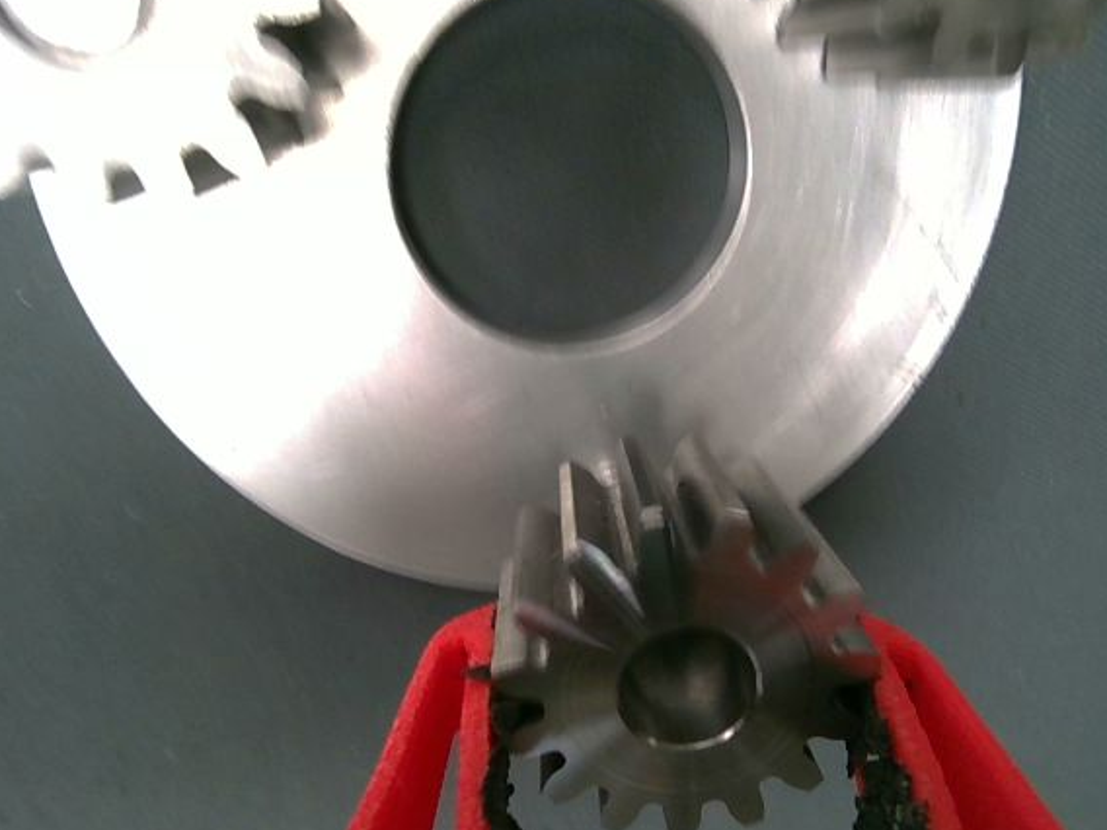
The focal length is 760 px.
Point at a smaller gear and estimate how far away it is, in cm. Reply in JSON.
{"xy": [683, 641], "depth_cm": 8.1}
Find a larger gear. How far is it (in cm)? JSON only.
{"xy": [152, 98], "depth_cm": 7.2}
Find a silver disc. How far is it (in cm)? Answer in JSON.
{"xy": [266, 306], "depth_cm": 10.8}
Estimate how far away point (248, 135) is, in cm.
7.4
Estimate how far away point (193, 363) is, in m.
0.11
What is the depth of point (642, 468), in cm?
9.6
